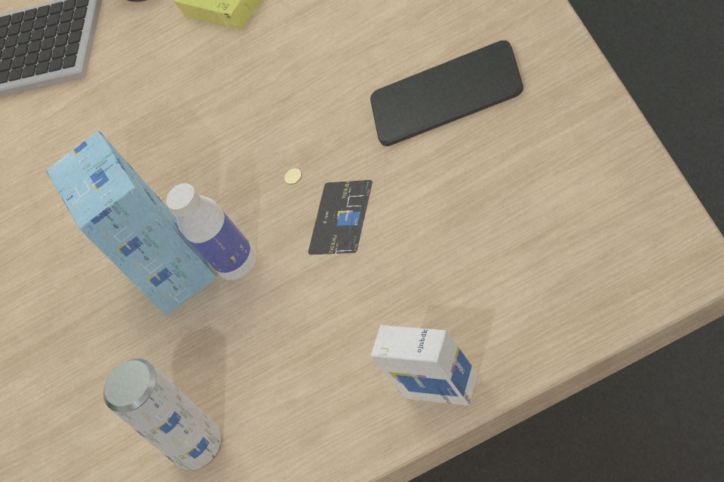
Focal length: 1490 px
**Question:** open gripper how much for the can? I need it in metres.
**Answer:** 0.05 metres

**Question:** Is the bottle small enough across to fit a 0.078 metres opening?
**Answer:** yes

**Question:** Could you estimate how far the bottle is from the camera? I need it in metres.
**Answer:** 1.44 metres

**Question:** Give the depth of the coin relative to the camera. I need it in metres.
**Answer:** 1.54 metres

